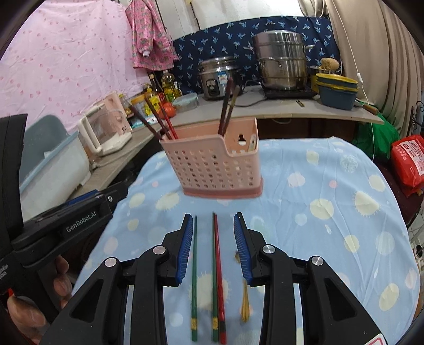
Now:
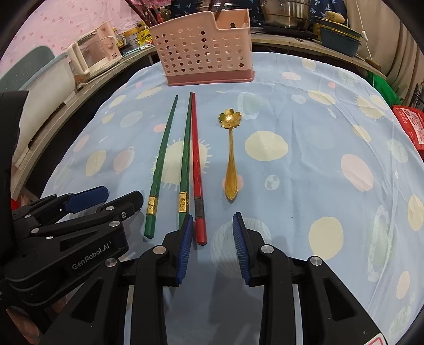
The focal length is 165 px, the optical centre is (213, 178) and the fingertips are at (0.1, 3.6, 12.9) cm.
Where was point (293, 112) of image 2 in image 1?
[295, 236]
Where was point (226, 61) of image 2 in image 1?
[237, 181]
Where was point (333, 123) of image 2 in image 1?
[328, 241]
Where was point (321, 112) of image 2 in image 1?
[319, 231]
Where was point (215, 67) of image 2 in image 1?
[228, 186]
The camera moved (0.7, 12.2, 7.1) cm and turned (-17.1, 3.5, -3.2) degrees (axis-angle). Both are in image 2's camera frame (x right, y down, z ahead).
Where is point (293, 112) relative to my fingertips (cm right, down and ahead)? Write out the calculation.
Match in image 1: (295, 236)
Lens distortion: too large to triangulate
Depth by eye ≈ 19.0 cm
Right of the camera ≈ 10.9 cm
Down from the camera ≈ -8.9 cm
Offset = (right, down, depth) − fingertips = (10.9, -8.9, 19.0) − (0.1, 3.6, 12.9) = (10.8, -12.5, 6.1) cm
Between the fingers? no
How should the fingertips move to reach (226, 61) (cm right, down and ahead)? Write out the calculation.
Match in image 1: (237, 181)
Lens distortion: too large to triangulate
Depth by eye ≈ 23.7 cm
Right of the camera ≈ 2.4 cm
Down from the camera ≈ -20.8 cm
Offset = (right, down, depth) − fingertips = (2.4, -20.8, 23.7) − (0.1, 3.6, 12.9) = (2.3, -24.4, 10.8) cm
Between the fingers? no
